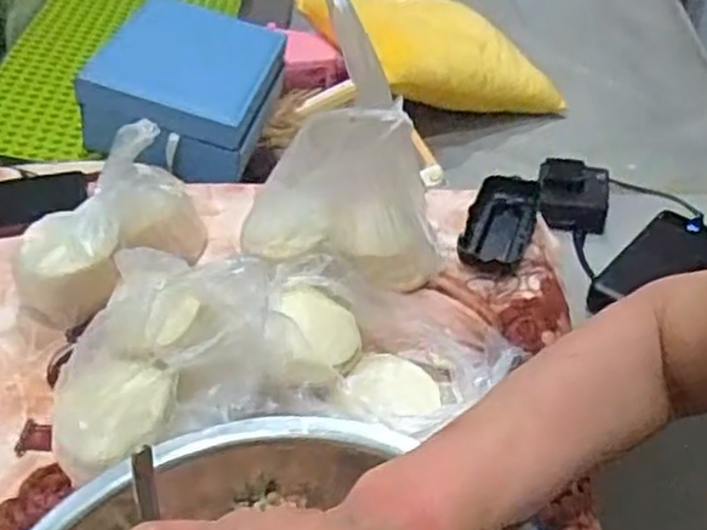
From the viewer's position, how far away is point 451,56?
1.190 metres

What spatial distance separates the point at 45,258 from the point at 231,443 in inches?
8.93

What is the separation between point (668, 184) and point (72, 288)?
100.0 centimetres

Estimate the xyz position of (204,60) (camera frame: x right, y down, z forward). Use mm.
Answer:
(-171, -232, 909)

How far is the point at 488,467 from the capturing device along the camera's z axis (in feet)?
1.141

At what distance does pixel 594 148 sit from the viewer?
4.205 feet

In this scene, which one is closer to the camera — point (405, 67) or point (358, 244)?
point (358, 244)

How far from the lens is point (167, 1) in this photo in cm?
97.3

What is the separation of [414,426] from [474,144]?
85.1 centimetres

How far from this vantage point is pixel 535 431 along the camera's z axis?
1.202 ft

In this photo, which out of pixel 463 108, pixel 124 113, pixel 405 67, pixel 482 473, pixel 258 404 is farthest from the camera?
pixel 463 108

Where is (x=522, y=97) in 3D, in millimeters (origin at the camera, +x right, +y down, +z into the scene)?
(274, -268, 1284)

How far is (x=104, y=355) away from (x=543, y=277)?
34.7 cm

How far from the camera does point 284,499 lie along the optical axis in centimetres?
42.8

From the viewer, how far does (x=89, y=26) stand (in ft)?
3.752

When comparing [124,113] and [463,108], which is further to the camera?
[463,108]

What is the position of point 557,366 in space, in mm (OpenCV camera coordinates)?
(108, 55, 407)

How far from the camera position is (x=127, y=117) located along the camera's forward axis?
0.817m

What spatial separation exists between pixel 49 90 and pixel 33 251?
49.2cm

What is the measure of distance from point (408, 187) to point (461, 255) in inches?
2.70

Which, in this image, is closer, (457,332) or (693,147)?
(457,332)

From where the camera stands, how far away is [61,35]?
1083 millimetres

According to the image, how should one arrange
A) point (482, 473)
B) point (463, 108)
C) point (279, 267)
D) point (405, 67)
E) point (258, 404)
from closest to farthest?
point (482, 473), point (258, 404), point (279, 267), point (405, 67), point (463, 108)
